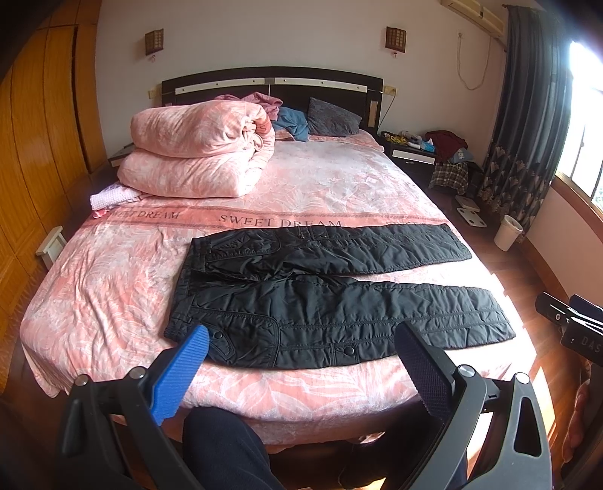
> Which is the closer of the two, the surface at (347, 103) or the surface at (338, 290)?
the surface at (338, 290)
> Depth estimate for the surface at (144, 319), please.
~0.451 meters
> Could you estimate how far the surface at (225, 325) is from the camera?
~0.454 meters
